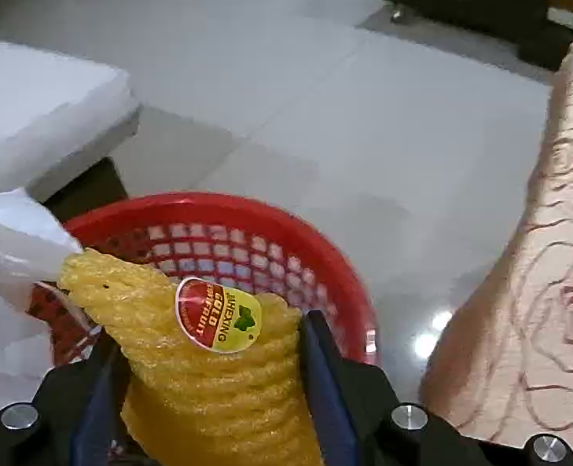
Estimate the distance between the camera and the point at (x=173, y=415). ~100 mm
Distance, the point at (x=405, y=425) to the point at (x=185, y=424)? ~50 mm
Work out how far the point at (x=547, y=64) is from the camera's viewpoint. ~1184 mm
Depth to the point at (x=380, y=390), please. ~88 mm
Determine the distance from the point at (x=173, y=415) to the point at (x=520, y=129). ~1126 mm
